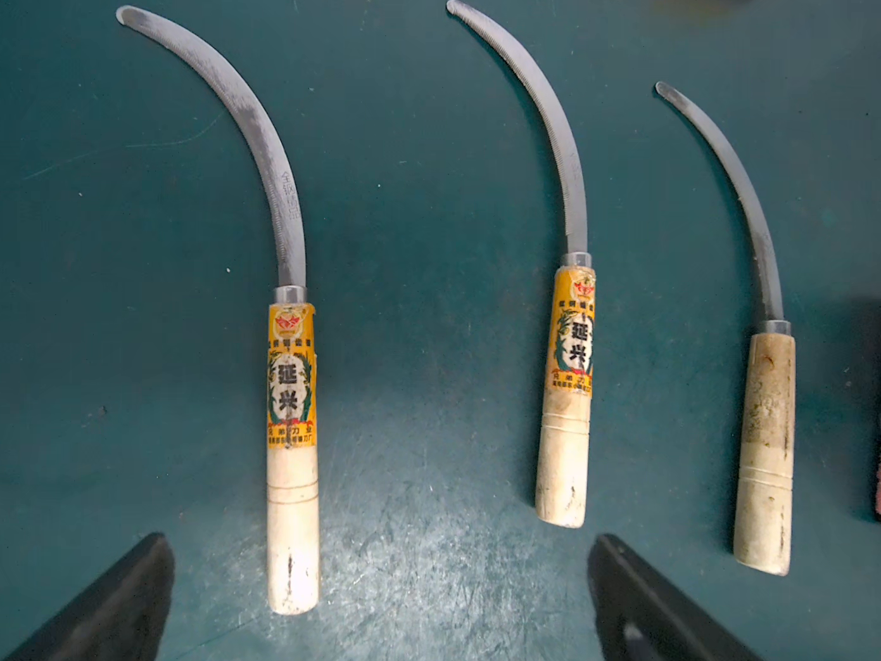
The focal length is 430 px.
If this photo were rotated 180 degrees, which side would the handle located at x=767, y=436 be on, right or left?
left
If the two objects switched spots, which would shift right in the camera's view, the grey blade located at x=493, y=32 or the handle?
the grey blade
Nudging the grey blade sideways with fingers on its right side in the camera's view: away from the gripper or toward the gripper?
toward the gripper
